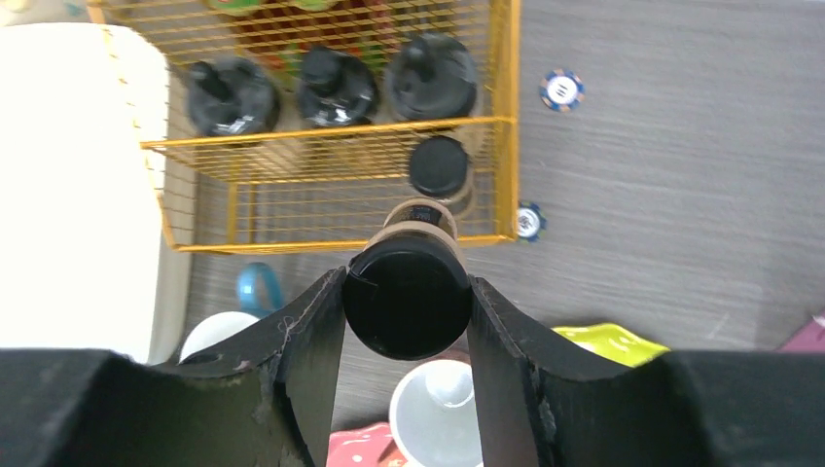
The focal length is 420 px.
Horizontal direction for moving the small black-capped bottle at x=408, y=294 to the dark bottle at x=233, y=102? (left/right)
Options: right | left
left

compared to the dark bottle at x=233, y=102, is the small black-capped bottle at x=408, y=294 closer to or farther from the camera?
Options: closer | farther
closer

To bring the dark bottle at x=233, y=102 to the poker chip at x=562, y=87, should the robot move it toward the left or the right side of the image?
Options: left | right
right

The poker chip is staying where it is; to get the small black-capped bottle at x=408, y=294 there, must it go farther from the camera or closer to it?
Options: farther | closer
farther

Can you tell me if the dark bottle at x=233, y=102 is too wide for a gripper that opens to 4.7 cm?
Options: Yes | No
Yes

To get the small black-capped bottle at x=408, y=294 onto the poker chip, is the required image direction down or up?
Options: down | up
up

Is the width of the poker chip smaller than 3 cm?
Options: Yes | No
No

